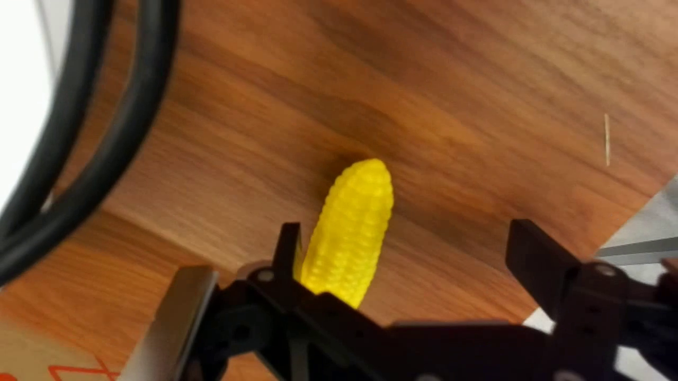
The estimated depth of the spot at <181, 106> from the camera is 6 inches.
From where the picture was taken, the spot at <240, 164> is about 7 inches away.
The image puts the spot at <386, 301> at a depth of 8 inches.
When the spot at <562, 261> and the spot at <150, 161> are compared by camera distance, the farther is the spot at <150, 161>.
